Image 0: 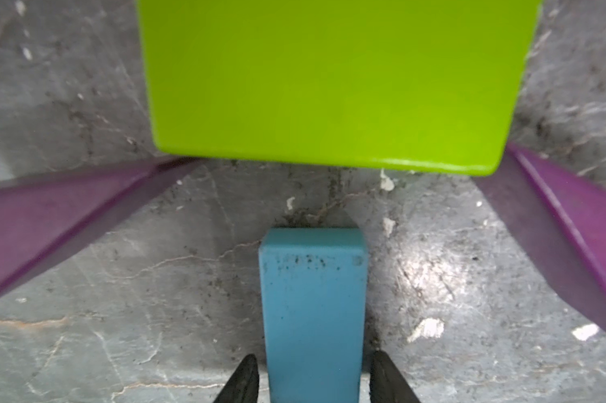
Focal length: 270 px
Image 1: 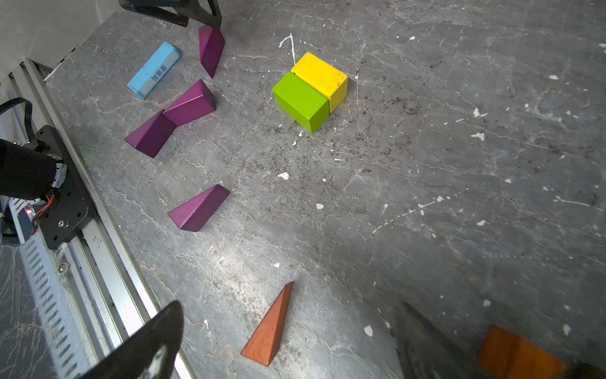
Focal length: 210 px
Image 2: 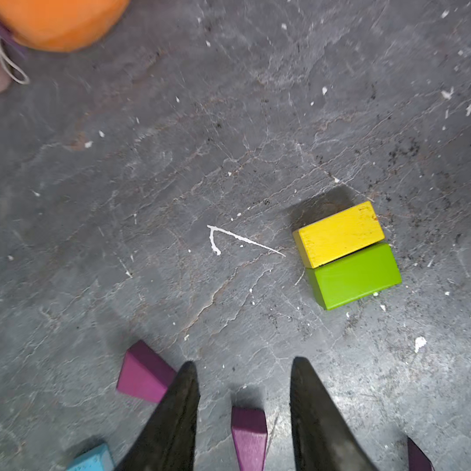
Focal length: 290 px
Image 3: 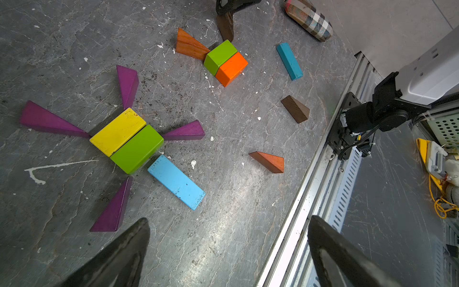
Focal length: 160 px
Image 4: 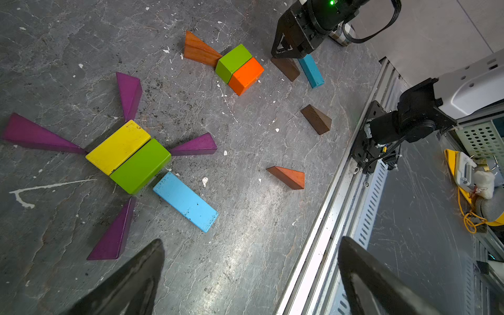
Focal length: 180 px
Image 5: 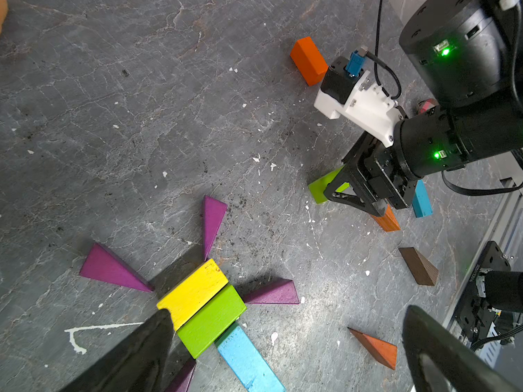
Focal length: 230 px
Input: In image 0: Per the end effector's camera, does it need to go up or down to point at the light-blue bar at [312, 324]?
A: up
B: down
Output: A
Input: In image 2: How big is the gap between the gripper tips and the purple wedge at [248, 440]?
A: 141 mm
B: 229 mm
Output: A
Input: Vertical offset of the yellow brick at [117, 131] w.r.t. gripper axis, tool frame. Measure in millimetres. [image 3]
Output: 2 mm up.
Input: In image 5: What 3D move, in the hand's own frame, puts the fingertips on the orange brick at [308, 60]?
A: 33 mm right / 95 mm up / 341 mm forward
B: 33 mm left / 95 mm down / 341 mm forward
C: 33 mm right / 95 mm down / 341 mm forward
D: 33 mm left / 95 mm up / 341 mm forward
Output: A
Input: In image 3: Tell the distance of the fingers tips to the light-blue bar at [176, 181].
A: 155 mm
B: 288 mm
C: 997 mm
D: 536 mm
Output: A
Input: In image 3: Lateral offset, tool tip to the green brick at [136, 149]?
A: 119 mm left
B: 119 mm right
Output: A
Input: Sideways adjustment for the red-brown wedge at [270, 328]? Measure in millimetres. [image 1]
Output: 19 mm left.
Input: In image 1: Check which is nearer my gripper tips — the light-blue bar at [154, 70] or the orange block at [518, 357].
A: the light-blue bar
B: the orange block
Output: B
